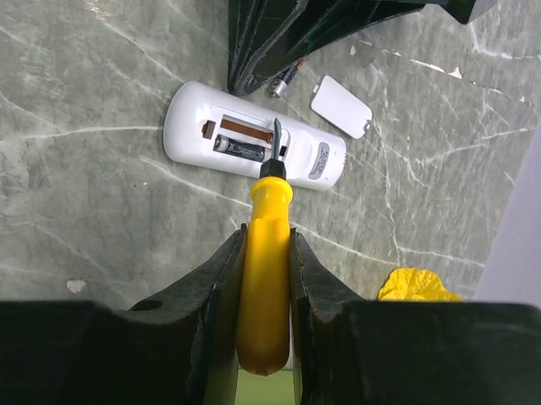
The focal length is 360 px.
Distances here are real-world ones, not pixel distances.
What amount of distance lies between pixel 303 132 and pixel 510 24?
1.088 ft

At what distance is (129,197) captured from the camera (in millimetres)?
207

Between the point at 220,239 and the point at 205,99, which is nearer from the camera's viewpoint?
the point at 205,99

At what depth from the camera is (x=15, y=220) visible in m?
0.177

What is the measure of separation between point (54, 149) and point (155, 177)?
5.3 cm

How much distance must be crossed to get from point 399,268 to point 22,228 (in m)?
0.374

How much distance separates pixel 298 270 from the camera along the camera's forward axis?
4.09 inches

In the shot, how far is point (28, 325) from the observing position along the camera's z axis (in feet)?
0.111

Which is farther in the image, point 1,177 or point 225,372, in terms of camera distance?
point 1,177

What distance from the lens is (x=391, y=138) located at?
334 mm

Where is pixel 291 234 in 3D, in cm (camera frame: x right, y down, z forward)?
(0.8, 1.3, 14.3)

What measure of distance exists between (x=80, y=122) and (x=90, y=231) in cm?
6.0

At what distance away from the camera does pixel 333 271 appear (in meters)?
0.352

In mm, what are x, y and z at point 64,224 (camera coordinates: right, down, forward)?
(-108, 12, 191)

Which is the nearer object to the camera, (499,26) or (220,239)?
(220,239)

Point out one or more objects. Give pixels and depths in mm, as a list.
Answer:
- white cover (340, 106): 274 mm
- screwdriver (266, 198): 151 mm
- table (71, 207): 191 mm
- remote control (188, 131): 195 mm

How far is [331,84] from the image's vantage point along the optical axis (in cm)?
26.4

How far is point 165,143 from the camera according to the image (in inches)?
7.93
